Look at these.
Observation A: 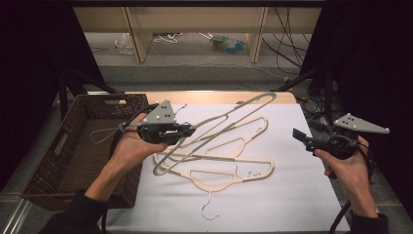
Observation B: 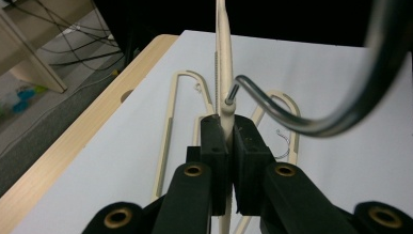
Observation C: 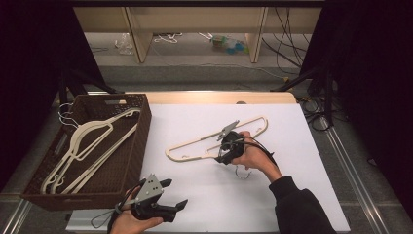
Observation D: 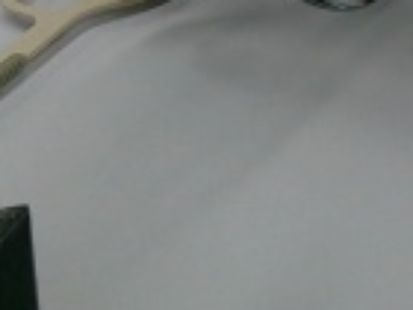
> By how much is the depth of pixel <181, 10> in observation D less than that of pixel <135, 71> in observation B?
300 mm.
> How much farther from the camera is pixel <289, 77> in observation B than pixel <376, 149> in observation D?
218 mm.
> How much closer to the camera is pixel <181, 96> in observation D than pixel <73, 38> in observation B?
1928 mm.
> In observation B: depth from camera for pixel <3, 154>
1368 mm.
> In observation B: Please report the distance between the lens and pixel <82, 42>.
2096 mm.
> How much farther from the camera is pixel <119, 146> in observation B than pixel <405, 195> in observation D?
194 mm.
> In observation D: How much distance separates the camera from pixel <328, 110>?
247 mm.
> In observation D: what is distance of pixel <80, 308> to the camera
183 mm.
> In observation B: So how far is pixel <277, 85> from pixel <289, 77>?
32 mm.
